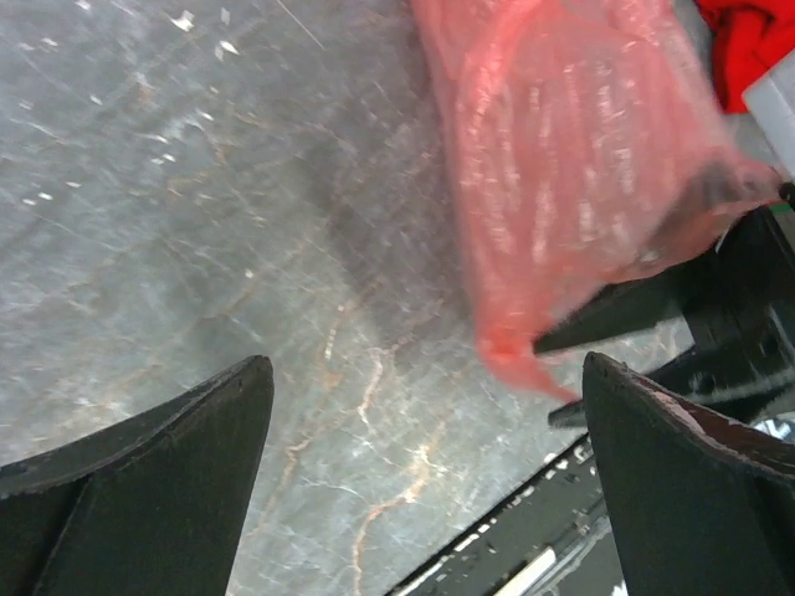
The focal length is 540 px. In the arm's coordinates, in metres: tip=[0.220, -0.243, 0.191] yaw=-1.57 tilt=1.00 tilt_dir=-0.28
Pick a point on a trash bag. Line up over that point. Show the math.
Trash bag: pixel (604, 179)
Going straight down, the gripper lands at: (304, 349)
Gap right in the picture ~ 0.090 m
Gap up in the picture ~ 0.071 m
Picture right, in the arm's axes = (cos(yaw), sin(yaw)) = (cos(-1.57), sin(-1.57)) = (0.001, -1.000)
Picture up, in the arm's axes = (-sin(yaw), cos(yaw)) = (1.000, 0.001)
Move = gap right * picture right + gap up * picture up = 0.090 * (0.001, -1.000) + 0.071 * (1.000, 0.001) = (0.071, -0.090) m
Target = tip + move = (0.220, -0.243) + (0.071, -0.090) = (0.291, -0.333) m
Distance to move = sqrt(0.071**2 + (-0.090)**2) = 0.115 m
Lined up before the move (within 0.02 m)? 0.115 >= 0.02, so no
